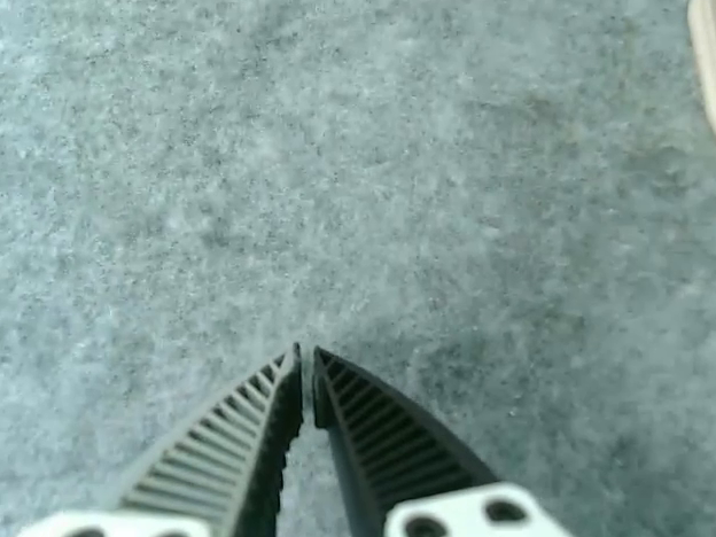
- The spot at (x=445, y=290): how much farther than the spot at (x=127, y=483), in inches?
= 2.9
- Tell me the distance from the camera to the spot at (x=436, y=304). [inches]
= 6.2
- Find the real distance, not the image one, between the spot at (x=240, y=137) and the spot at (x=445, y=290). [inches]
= 3.4
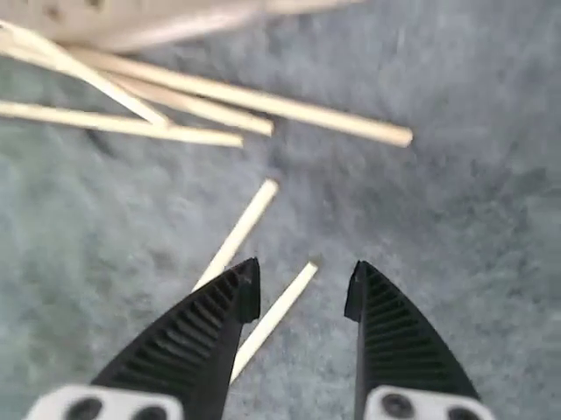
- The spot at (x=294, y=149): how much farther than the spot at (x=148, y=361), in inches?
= 2.5
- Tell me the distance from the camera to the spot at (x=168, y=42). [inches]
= 6.2
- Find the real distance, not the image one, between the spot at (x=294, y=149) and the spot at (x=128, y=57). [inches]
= 3.1
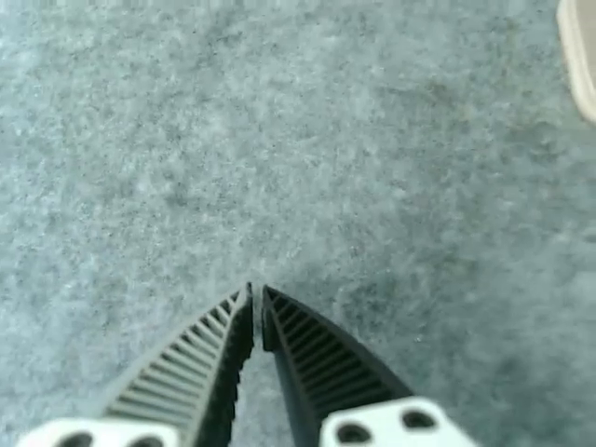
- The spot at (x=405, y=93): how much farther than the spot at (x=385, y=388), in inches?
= 3.2
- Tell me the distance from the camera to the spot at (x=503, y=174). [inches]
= 6.1
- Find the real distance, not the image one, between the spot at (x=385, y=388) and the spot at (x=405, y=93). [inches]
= 4.7
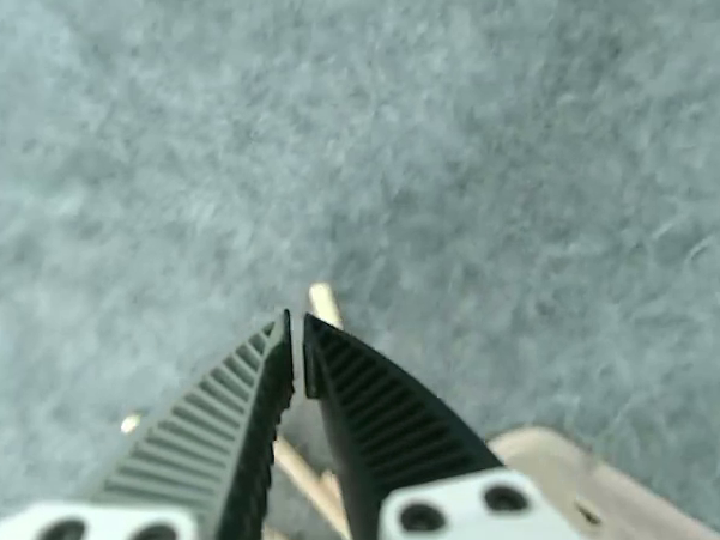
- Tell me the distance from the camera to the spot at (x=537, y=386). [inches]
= 6.9
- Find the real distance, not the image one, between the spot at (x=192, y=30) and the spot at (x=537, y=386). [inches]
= 5.7
